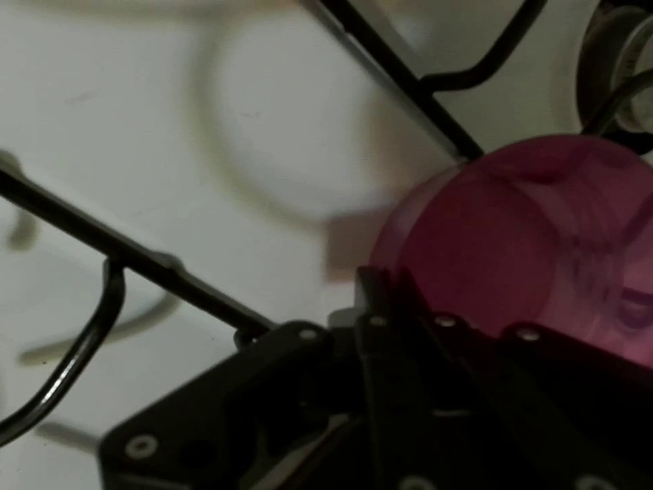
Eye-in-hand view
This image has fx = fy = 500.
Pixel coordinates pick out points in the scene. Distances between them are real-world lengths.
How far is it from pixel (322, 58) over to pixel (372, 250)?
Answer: 77 mm.
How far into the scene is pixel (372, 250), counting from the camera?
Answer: 205 mm.
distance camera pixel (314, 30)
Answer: 170 mm.
